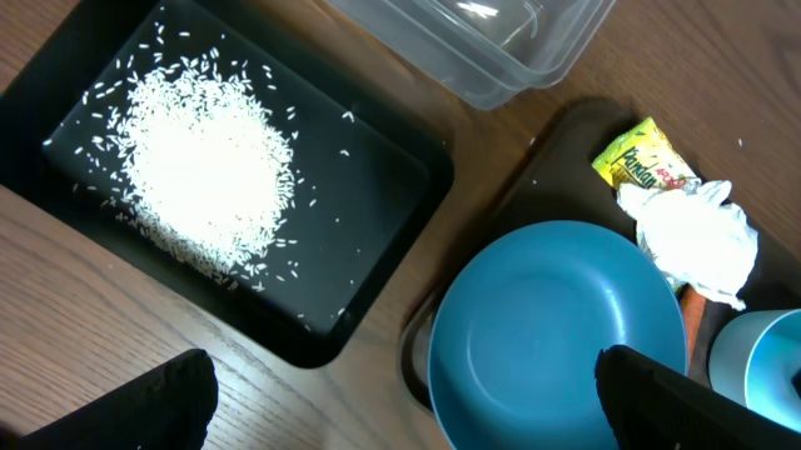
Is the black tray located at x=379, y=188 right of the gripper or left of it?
Pretty sure it's left.
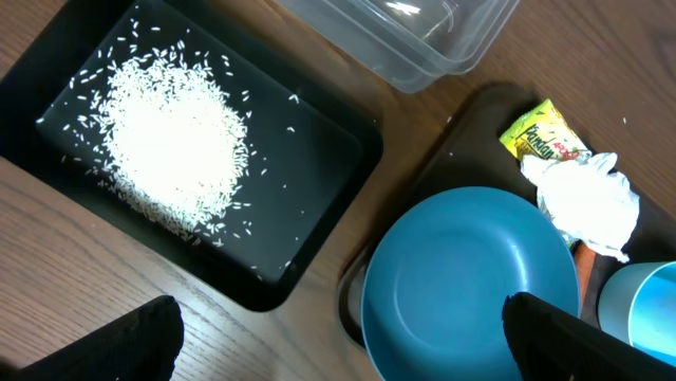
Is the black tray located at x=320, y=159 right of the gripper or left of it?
Pretty sure it's left.
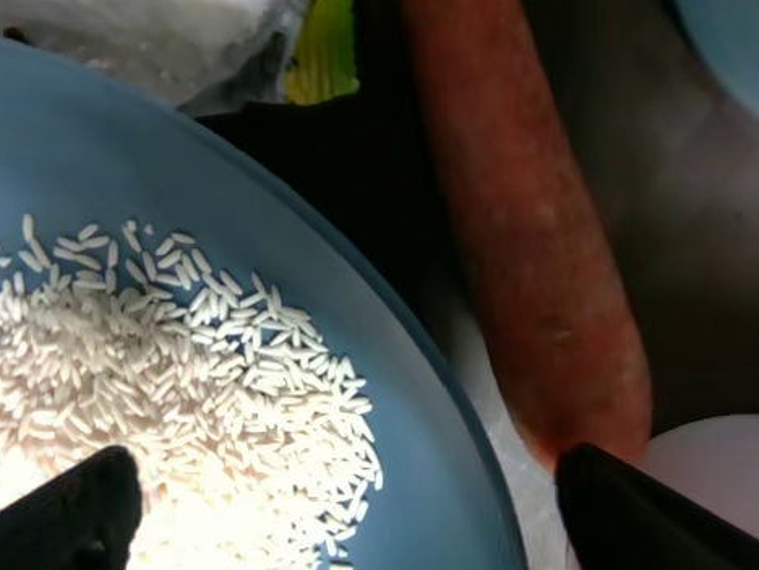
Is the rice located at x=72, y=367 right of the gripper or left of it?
Pretty sure it's left.
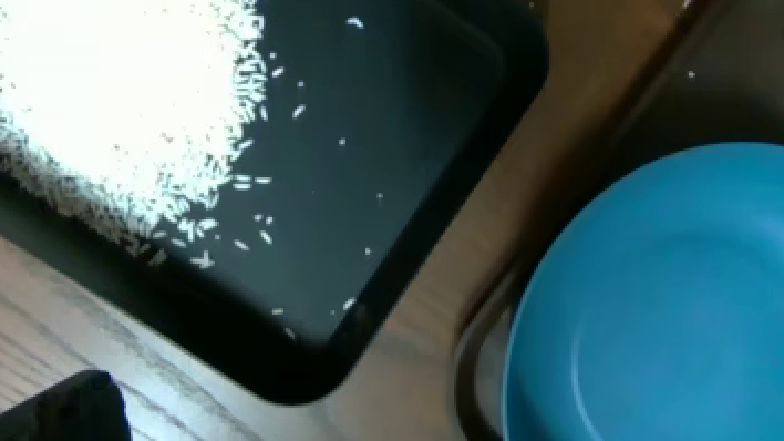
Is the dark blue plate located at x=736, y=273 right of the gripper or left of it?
Pretty sure it's right.
